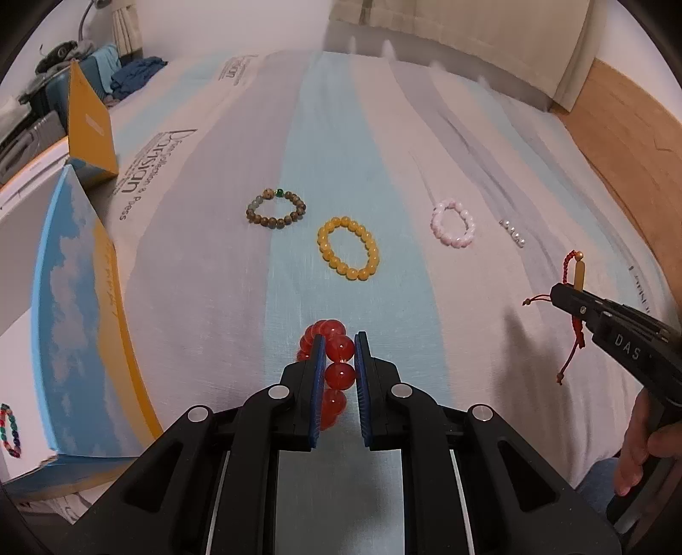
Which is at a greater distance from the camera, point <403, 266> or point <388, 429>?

Point <403, 266>

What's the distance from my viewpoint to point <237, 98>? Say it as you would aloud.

Forty-seven centimetres

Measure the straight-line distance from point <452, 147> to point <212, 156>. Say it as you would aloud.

Forty-three centimetres

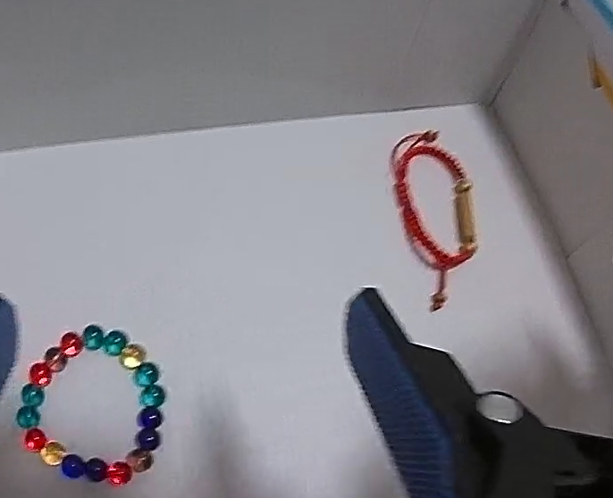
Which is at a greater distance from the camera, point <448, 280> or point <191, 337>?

Point <448, 280>

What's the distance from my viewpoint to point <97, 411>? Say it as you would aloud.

Twenty-one centimetres

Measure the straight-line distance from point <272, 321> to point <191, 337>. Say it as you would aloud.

Four centimetres

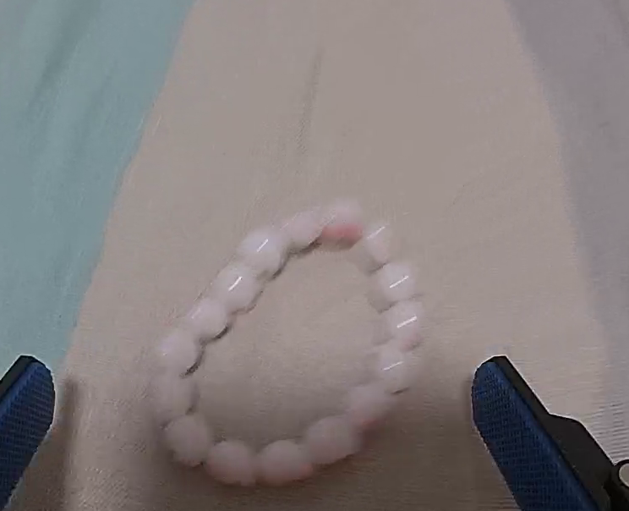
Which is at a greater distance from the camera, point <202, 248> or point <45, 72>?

Point <45, 72>

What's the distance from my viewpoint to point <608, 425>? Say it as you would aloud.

Twelve centimetres

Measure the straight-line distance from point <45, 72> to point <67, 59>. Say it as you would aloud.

One centimetre

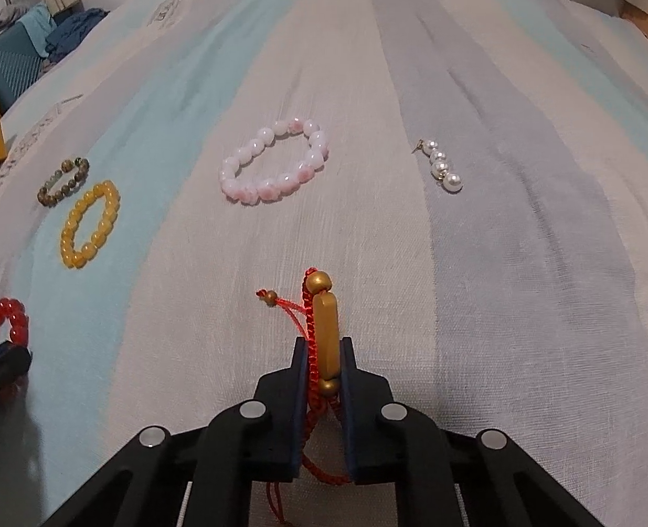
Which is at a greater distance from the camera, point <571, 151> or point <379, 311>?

Point <571, 151>

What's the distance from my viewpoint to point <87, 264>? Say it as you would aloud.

Sixteen centimetres

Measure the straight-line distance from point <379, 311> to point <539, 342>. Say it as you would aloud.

Eight centimetres

